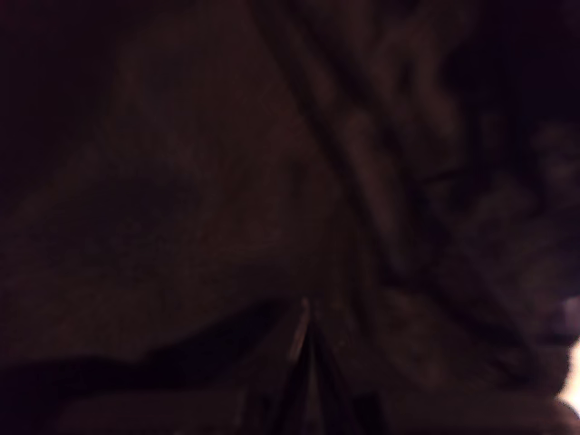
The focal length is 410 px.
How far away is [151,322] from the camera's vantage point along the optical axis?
0.451 ft

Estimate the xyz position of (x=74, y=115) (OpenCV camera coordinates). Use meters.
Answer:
(-0.070, -0.034, 0.127)

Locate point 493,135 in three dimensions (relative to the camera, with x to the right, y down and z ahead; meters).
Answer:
(0.105, -0.049, 0.224)

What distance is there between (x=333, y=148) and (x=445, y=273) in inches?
3.37

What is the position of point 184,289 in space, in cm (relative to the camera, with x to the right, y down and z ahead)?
(-4.0, 2.2, 14.3)

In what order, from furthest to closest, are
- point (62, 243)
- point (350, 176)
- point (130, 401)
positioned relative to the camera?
point (350, 176), point (62, 243), point (130, 401)

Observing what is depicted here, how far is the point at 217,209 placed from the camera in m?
0.15

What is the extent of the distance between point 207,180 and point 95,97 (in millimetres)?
43

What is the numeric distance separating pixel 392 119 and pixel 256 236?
0.09 meters

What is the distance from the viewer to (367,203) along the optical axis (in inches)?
7.13

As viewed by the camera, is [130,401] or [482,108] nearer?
[130,401]

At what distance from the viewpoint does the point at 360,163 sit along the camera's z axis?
17.9cm

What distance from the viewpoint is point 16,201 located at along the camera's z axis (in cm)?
12.1

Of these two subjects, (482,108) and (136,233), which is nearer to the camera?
(136,233)

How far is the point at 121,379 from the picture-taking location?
13.4 centimetres

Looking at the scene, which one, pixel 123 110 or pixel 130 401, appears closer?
pixel 130 401

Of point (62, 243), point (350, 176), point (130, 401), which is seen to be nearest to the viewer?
point (130, 401)

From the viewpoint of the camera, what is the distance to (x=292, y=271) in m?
0.16

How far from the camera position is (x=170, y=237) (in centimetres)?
14.1

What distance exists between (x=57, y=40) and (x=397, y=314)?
16.6cm

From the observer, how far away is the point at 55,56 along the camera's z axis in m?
0.12

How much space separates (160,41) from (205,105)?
23mm

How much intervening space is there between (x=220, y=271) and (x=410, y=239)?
9.2 cm
